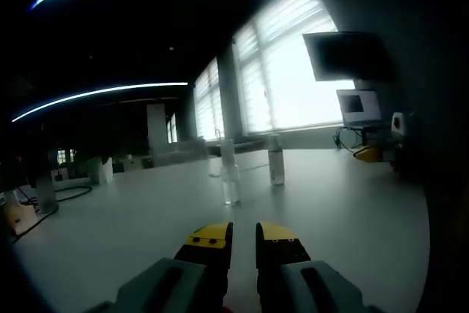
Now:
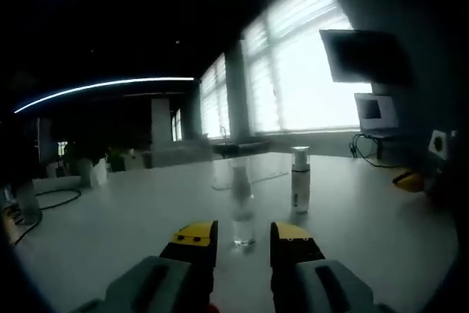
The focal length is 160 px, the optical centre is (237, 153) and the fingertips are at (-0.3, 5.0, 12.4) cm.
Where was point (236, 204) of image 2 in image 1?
[225, 170]
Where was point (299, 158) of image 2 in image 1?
[274, 141]
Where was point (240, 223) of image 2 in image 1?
[228, 185]
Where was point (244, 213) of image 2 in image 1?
[231, 177]
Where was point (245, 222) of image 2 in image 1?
[232, 183]
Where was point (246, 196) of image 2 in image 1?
[232, 164]
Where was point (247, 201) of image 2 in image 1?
[233, 167]
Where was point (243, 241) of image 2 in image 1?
[232, 201]
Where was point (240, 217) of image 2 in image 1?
[229, 181]
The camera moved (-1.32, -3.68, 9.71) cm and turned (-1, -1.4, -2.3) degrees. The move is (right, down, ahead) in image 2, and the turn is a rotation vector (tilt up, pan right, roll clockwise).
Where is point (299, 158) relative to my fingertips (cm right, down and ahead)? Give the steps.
Same point in image 1: (274, 141)
Lens distortion: too large to triangulate
Estimated depth ≈ 25.8 cm
Right of the camera ≈ 10.6 cm
Down from the camera ≈ 0.8 cm
From the fingertips = (right, down, depth) - fingertips = (10.6, 0.8, 25.8) - (-0.3, 5.0, 12.4) = (10.9, -4.2, 13.4) cm
Between the fingers? no
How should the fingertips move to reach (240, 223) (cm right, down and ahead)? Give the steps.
Same point in image 1: (228, 185)
Lens distortion: too large to triangulate
Estimated depth ≈ 18.6 cm
Right of the camera ≈ 0.4 cm
Down from the camera ≈ 8.7 cm
From the fingertips = (right, down, depth) - fingertips = (0.4, 8.7, 18.6) - (-0.3, 5.0, 12.4) = (0.7, 3.7, 6.2) cm
Between the fingers? no
